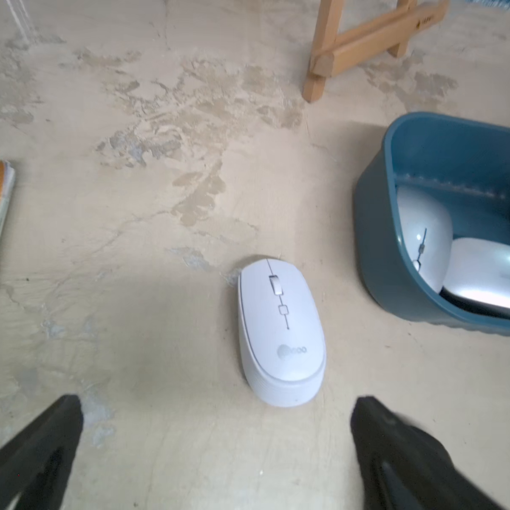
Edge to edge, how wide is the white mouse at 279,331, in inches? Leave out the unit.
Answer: 2.3
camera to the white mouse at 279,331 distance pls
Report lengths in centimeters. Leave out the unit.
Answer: 19.0
